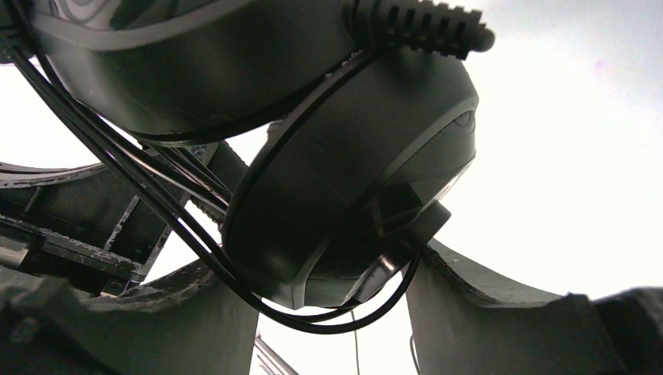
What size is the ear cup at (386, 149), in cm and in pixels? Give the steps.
Actual span ≈ 8.1 cm
Opposite edges: (250, 286), (465, 71)
Span in the image = √((465 − 250)² + (286 − 71)²) = 304 px
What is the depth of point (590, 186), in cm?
17.4
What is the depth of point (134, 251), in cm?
18.0
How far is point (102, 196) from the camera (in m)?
0.18
